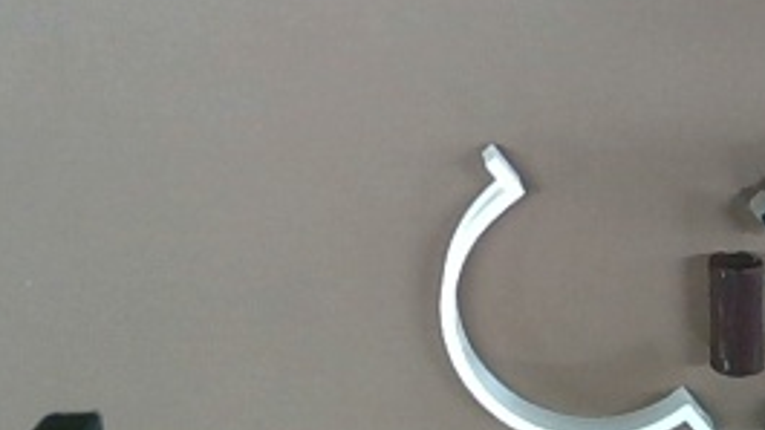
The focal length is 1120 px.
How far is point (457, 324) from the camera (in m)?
0.602
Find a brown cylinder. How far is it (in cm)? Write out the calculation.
Position in the image: (737, 275)
Edges: (736, 252), (736, 376)
Apparent size = 376 - 252 = 124 px
True size ≈ 6.7 cm
Distance from the camera = focal length * true size / apparent size = 1120 * 6.7 / 124 = 60.5 cm
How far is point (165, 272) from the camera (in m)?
0.615
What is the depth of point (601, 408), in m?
0.627
